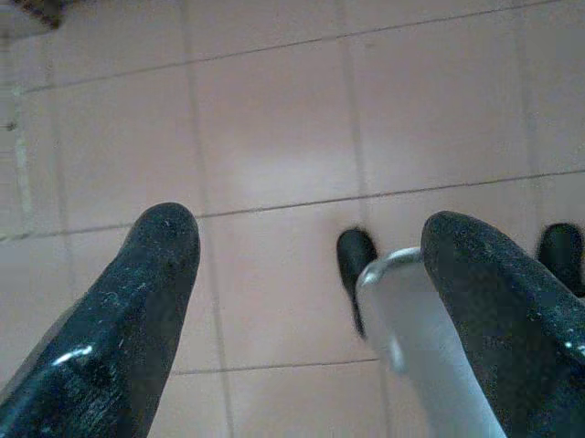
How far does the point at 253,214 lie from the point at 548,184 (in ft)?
1.685

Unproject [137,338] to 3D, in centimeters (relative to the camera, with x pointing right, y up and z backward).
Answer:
(-2.7, -2.0, -6.2)

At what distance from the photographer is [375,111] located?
0.652 metres

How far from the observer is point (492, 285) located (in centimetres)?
7.2

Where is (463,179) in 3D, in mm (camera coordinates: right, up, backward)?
(288, 66, -637)

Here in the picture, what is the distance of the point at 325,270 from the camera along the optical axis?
0.672m

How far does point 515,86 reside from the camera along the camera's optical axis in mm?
620

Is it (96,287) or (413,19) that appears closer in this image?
(96,287)

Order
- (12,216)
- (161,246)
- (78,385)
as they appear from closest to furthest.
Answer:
(78,385) → (161,246) → (12,216)

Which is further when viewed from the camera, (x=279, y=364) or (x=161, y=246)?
(x=279, y=364)

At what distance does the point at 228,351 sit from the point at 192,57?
570 mm

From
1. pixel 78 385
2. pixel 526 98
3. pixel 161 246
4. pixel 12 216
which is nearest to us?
pixel 78 385

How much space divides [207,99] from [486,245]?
692mm

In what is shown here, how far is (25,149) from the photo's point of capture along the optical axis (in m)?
0.758

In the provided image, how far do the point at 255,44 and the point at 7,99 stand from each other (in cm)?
54.2

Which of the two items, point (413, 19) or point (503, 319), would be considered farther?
point (413, 19)

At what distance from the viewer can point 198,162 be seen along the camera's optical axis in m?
0.703

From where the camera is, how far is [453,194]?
2.097 feet

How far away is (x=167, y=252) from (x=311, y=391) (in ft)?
2.250

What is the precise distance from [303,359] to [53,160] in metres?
0.641

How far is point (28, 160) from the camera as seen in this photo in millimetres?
755

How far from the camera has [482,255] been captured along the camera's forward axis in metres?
0.076

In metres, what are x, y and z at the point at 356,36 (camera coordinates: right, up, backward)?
(0.104, 0.322, -0.652)
